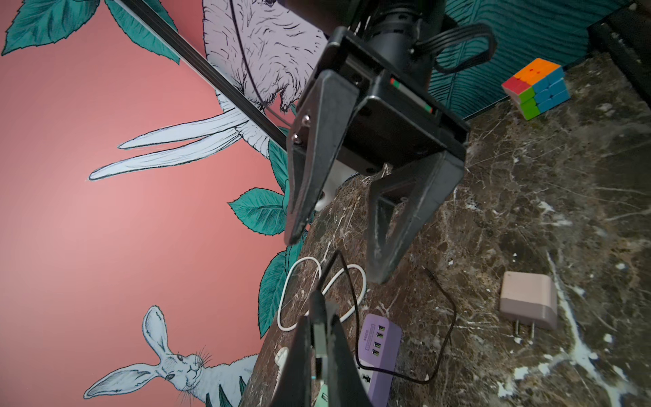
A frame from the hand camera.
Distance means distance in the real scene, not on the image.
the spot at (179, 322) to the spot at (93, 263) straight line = 0.215 m
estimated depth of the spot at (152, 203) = 0.579 m
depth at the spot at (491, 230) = 0.330 m
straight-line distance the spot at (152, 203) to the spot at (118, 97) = 0.280 m
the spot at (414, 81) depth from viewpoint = 0.135 m
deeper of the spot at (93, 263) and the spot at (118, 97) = The spot at (118, 97)
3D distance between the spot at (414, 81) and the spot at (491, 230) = 0.295 m
